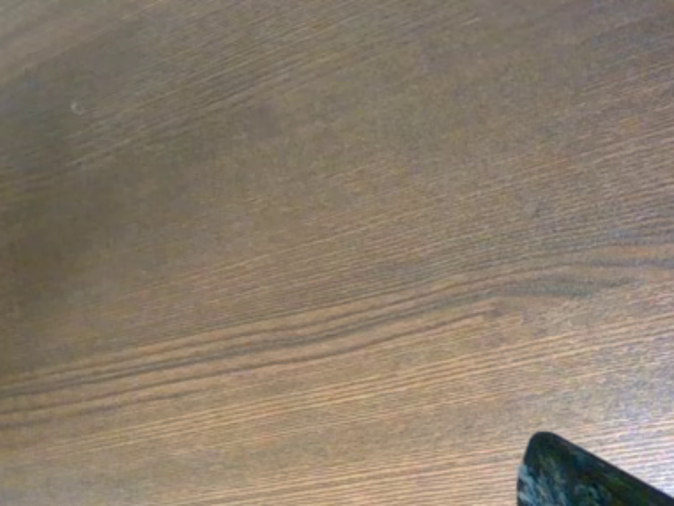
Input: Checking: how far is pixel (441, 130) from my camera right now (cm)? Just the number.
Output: 35.1
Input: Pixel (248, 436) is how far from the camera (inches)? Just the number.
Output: 13.7
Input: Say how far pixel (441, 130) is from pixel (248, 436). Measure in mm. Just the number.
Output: 217
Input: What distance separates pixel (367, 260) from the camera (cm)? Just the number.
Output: 34.8
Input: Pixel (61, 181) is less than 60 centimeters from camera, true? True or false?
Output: True.
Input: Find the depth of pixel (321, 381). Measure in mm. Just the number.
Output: 343
